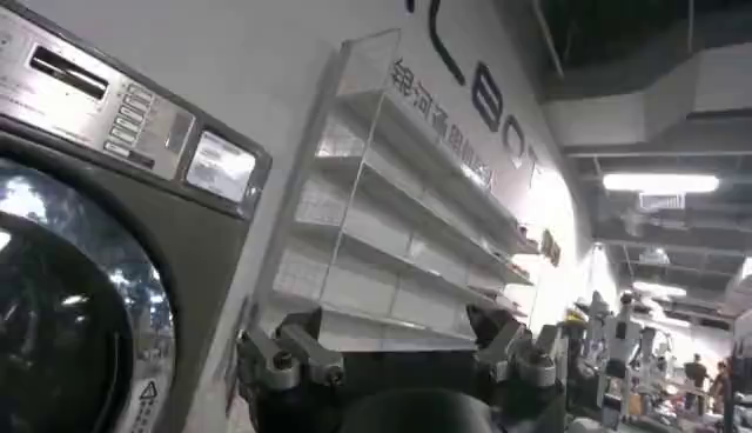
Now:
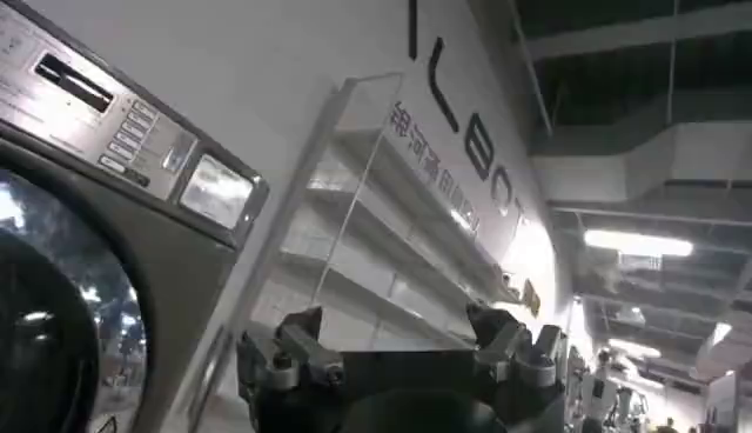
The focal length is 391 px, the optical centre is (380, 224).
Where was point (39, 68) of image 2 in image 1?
[33, 62]
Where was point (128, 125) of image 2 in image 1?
[126, 109]
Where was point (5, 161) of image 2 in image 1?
[17, 156]
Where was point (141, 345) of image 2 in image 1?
[169, 320]
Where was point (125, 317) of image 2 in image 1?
[151, 295]
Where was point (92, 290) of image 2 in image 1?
[117, 271]
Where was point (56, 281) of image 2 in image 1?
[84, 266]
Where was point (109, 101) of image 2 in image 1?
[105, 88]
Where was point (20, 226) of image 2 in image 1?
[41, 215]
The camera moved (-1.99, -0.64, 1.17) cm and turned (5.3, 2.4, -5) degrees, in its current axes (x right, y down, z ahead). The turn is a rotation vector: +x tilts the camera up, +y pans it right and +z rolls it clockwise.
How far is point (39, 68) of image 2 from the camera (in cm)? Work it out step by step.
Same point in image 1: (33, 62)
Lens distortion: small
Without the rotation = (33, 62) rotated by (-5.3, -2.4, 5) degrees = (31, 68)
Shift in x = 31 - 39 = -8 px, too small to triangulate
Depth ≈ 40.9 cm
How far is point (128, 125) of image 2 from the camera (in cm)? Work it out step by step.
Same point in image 1: (126, 109)
Lens distortion: small
Without the rotation = (126, 109) rotated by (-5.3, -2.4, 5) degrees = (119, 122)
Shift in x = 119 - 128 = -9 px, too small to triangulate
Depth ≈ 48.2 cm
